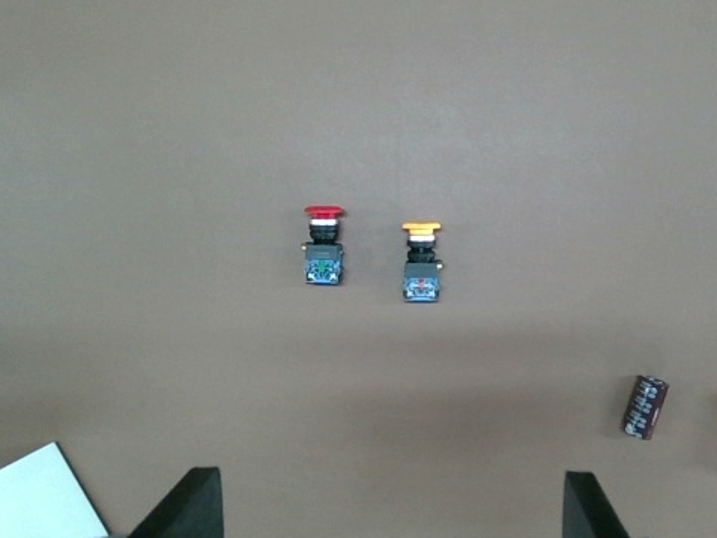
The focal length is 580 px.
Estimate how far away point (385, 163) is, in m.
0.60
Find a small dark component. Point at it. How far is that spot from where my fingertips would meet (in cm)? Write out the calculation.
Where the fingertips would meet: pixel (398, 485), depth ≈ 16.4 cm
Small dark component: pixel (648, 395), depth ≈ 59.4 cm
Forward = object depth - fingertip depth = 59.4 - 16.4 = 43.0 cm
Right of the fingertips ≈ 22.8 cm
Down from the fingertips ≈ 6.5 cm
Straight-line distance = sqrt(forward^2 + right^2 + down^2) = sqrt(43.0^2 + 22.8^2 + 6.5^2) = 49.1 cm
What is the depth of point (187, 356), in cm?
62.1
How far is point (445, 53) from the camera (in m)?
0.59
